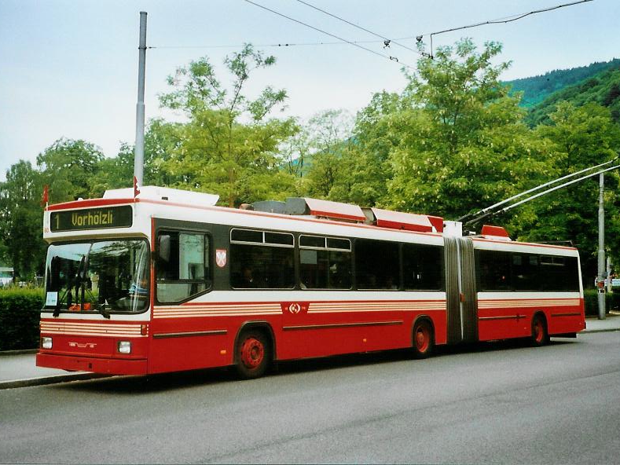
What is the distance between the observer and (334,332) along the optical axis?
14.4 m

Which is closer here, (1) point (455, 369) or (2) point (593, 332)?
(1) point (455, 369)

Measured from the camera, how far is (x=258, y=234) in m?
12.9

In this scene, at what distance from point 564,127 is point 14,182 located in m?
36.4

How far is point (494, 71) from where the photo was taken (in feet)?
101

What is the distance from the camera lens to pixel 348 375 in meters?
13.2

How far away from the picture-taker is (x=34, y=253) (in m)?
51.8

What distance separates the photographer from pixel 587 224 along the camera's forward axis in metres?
41.0

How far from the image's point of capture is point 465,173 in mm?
29397

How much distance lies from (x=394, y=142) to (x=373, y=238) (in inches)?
1296

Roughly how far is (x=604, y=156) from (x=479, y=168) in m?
15.7

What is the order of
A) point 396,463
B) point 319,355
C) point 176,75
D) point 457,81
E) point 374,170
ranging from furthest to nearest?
point 374,170
point 457,81
point 176,75
point 319,355
point 396,463

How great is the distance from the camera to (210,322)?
11.7 metres

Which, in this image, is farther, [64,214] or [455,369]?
[455,369]

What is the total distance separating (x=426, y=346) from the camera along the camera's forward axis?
1718 centimetres

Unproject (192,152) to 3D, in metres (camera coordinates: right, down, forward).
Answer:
(-4.03, -2.73, 25.07)

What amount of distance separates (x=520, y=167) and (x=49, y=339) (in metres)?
22.2

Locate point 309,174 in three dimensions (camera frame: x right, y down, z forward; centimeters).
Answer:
(-5, -389, 4925)

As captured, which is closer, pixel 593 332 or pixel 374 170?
pixel 593 332

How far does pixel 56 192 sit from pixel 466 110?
117 ft

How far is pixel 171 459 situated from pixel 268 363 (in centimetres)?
692

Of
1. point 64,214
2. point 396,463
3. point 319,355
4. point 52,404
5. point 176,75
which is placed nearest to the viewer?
point 396,463

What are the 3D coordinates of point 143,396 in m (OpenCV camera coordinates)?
(-2.39, 2.35, 10.51)
